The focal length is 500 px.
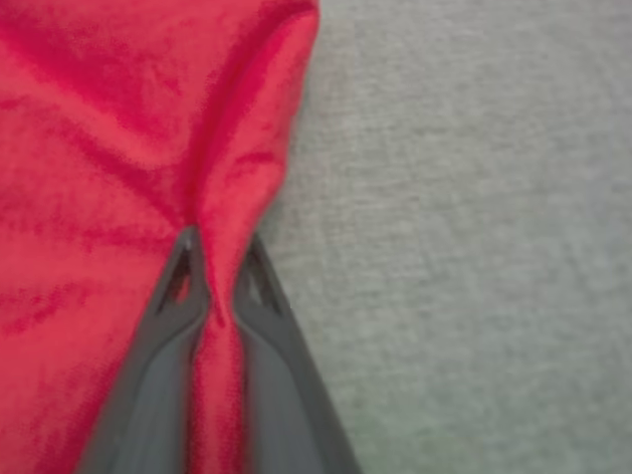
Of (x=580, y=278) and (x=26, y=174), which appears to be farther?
(x=580, y=278)

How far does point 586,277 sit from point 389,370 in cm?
4.5

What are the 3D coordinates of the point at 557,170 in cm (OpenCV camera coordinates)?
(5.4, -1.5, 12.2)

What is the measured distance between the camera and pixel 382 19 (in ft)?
0.474

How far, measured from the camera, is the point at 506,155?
123 millimetres

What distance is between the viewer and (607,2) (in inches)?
6.04

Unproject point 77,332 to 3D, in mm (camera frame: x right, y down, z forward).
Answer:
(-39, 16, 76)

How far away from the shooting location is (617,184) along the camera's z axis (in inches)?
4.78

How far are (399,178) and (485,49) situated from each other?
5.1 cm

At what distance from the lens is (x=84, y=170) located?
0.296ft

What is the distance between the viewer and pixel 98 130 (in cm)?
9.2

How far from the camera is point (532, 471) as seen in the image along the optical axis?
0.304 feet

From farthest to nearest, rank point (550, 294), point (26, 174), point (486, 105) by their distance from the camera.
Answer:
point (486, 105) → point (550, 294) → point (26, 174)

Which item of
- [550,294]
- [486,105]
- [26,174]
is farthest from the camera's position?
[486,105]

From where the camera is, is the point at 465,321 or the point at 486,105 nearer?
the point at 465,321

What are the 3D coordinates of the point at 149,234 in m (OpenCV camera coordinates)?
(-0.031, 0.000, 0.090)

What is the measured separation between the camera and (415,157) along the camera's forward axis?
12.1 cm

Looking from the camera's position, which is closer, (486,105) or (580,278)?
(580,278)

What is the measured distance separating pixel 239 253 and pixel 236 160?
0.021m

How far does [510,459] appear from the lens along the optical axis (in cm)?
9.3

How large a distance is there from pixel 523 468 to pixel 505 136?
7.2 centimetres

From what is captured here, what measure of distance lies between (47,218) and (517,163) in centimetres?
10.3

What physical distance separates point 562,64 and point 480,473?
10.4 cm
